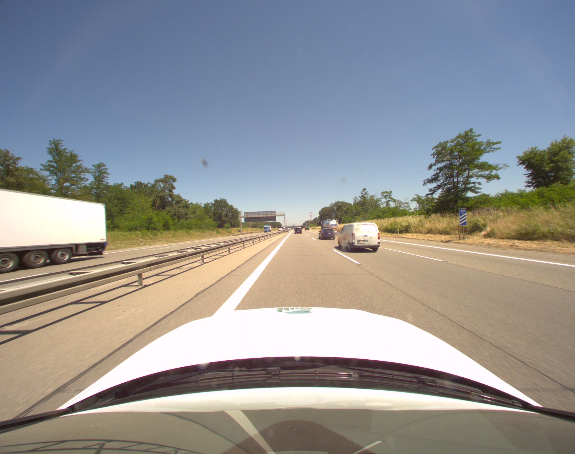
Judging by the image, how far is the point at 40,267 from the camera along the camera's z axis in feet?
39.1

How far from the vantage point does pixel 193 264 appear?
955cm

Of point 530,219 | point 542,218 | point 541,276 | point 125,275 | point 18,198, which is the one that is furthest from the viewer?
point 530,219

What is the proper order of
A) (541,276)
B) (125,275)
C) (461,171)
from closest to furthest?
(125,275)
(541,276)
(461,171)

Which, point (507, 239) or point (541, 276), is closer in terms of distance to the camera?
point (541, 276)

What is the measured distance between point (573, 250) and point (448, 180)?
104ft

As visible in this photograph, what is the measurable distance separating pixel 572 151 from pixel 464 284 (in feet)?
229

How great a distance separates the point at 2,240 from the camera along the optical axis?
10.4 metres

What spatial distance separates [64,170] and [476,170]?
68728 mm

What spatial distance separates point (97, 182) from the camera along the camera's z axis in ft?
160

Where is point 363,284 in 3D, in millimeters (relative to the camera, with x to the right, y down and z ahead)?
(1972, 1577, 5892)

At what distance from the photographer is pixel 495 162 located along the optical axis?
107ft

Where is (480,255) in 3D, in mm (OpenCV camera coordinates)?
(9653, 1501, 10980)

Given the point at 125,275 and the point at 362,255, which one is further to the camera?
the point at 362,255

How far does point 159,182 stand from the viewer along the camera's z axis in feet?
192

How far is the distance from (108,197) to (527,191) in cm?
8078

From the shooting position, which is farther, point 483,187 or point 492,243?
point 483,187

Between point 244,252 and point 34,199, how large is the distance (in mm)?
11656

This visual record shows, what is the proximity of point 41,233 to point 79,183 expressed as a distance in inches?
1630

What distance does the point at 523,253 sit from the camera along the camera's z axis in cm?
1166

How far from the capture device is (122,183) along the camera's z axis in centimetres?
4881

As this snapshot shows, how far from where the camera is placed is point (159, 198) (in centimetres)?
5685

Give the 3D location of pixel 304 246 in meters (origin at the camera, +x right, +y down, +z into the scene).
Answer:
(1.11, 1.71, 18.08)
